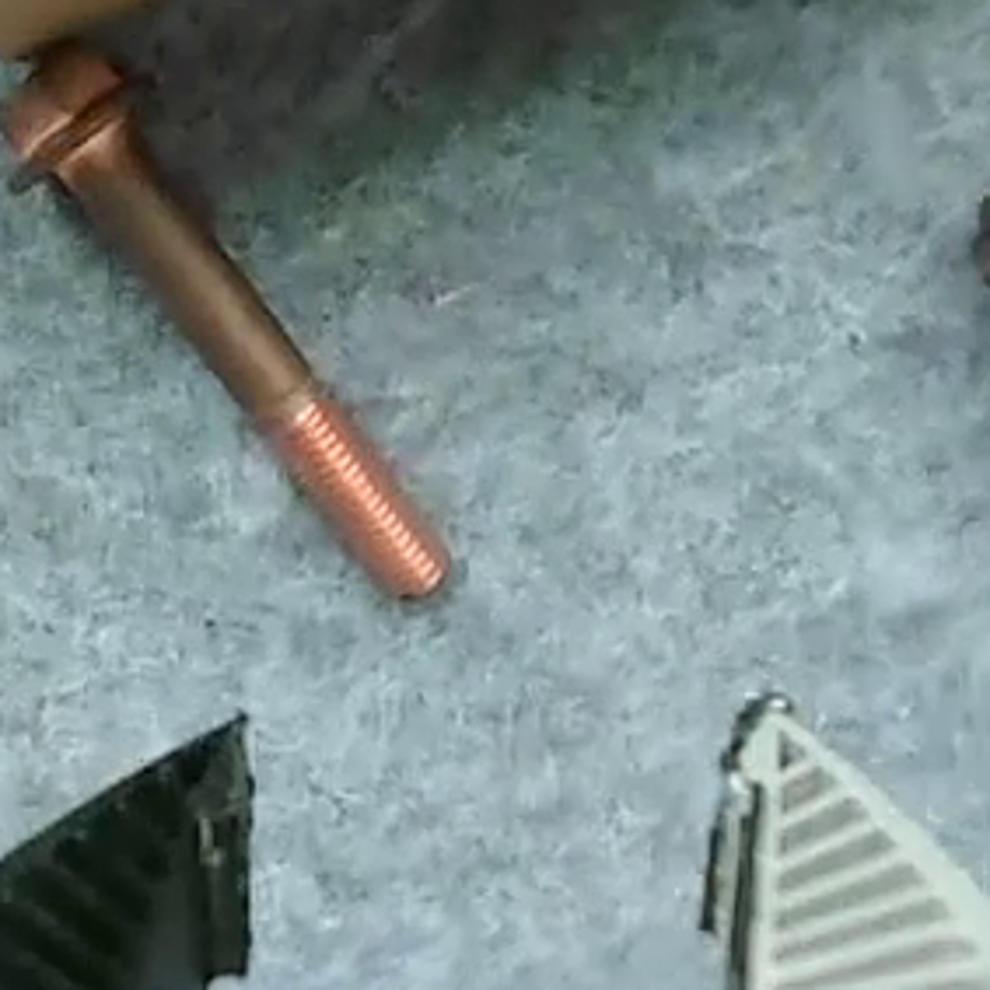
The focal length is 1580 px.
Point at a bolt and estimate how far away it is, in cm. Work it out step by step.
Position in the image: (225, 369)
Opposite edges: (32, 70), (443, 584)
Span in pixels = sqrt((443 - 32)^2 + (584 - 70)^2) = 658 px
True span: about 7.5 cm
Distance from the camera = focal length * true span / span in pixels = 1580 * 7.5 / 658 = 18.0 cm
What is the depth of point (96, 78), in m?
0.173
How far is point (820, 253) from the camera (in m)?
0.184
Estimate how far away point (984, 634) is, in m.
0.193
